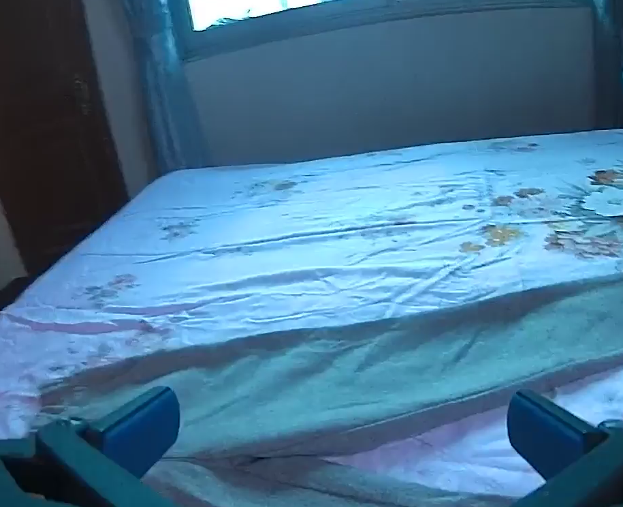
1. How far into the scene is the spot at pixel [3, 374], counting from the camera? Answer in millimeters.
approx. 672mm
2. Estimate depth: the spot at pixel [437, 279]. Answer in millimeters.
approx. 685mm
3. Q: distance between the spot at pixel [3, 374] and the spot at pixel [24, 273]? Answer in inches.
approx. 76.8in
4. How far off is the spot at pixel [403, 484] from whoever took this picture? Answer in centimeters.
approx. 37.9cm
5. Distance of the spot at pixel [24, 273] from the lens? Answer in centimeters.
approx. 233.3cm
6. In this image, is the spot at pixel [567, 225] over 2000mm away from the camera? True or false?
false
